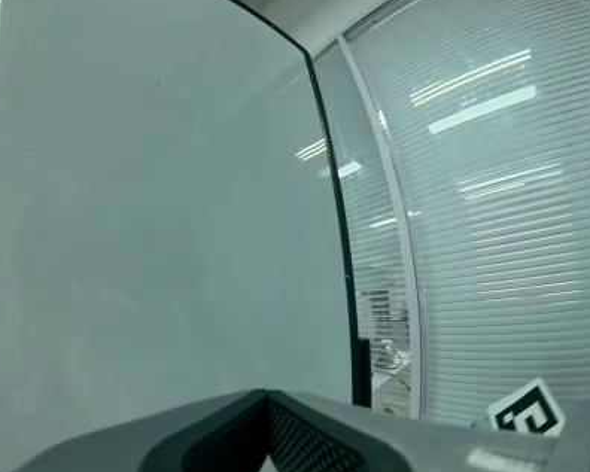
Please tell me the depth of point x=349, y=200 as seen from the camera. 85.2 cm
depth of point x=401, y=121 76.4 cm
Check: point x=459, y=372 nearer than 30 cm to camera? no
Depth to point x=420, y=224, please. 66.9 cm
